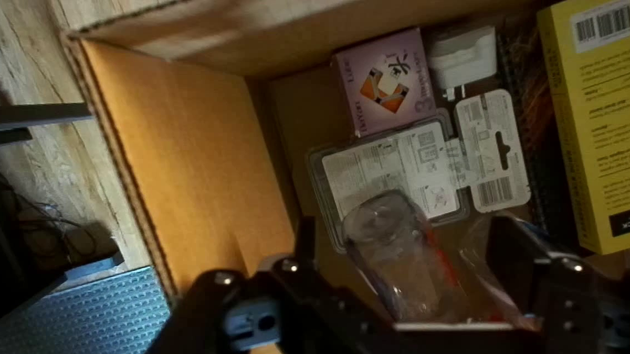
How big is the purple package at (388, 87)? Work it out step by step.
True size ≈ 5.9 cm
Edges: (375, 40), (399, 126)
Apparent size = √((399 − 375)² + (126 − 40)²) = 89 px
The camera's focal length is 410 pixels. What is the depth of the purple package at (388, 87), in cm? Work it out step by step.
Depth = focal length × true size / apparent size = 410 × 5.9 / 89 = 27.2 cm
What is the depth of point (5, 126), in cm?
84.7
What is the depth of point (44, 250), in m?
1.268
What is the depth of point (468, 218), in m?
0.331
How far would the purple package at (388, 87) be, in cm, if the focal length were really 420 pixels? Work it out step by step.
Depth = focal length × true size / apparent size = 420 × 5.9 / 89 = 27.8 cm
